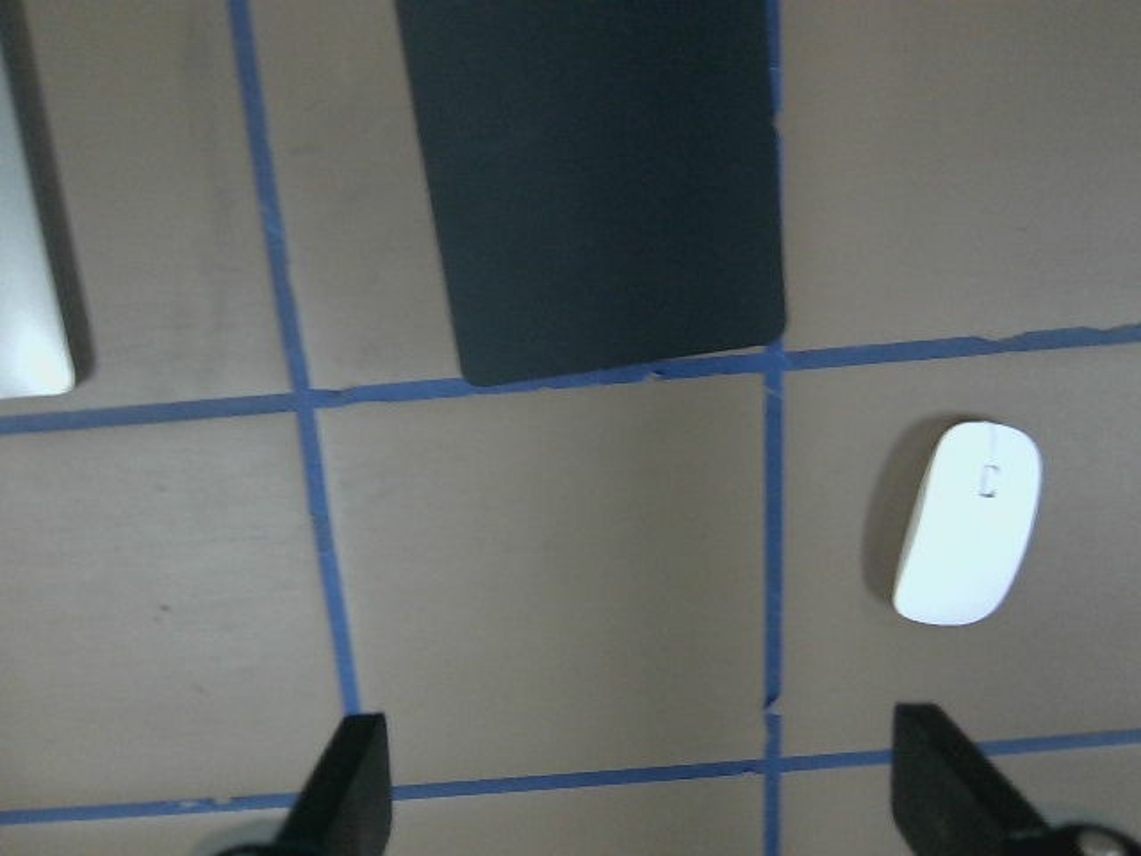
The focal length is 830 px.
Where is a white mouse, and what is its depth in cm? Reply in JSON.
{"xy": [968, 525], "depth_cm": 41.6}
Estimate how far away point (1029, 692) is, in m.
0.469
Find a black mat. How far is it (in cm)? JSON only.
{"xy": [587, 177], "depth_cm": 38.9}
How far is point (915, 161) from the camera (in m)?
0.389
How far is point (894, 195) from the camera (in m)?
0.393
